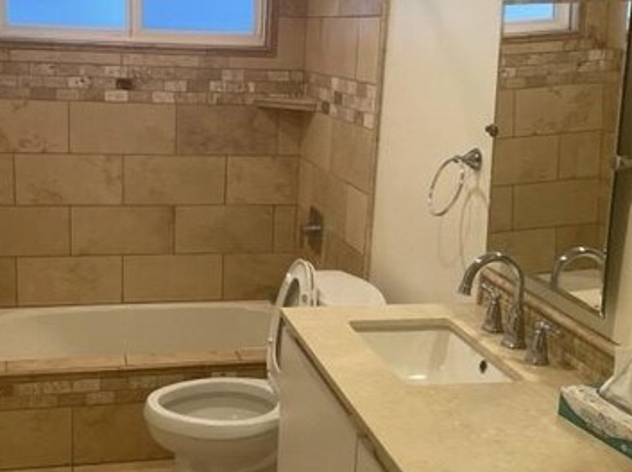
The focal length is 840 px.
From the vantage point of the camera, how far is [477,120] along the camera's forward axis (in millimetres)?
2394

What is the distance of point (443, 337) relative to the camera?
2221mm

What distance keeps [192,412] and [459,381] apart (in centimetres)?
126

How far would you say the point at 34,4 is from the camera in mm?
3689

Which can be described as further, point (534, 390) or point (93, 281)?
point (93, 281)

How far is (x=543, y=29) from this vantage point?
2.00 m

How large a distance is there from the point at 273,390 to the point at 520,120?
141 centimetres

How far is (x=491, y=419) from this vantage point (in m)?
1.63

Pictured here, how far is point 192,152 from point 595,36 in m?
2.44

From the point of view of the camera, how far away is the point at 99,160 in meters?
3.84

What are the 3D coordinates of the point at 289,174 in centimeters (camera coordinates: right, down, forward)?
(-13, -30, 409)

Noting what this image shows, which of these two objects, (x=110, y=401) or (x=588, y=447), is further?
(x=110, y=401)

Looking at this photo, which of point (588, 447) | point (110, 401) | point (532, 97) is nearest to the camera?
point (588, 447)

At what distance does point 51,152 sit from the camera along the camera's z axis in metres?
3.76

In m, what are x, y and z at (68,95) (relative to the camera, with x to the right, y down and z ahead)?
(-1.12, -0.64, 3.73)

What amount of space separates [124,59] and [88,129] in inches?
14.1

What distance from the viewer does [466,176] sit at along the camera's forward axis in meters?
2.48

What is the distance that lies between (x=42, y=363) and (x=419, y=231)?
5.16 ft

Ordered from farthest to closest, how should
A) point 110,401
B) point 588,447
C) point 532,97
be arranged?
point 110,401 → point 532,97 → point 588,447

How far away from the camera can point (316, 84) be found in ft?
12.6

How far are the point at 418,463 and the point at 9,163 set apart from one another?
9.35 feet

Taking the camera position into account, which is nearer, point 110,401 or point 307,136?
point 110,401

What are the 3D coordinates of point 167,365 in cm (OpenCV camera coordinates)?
(-59, 52, 333)
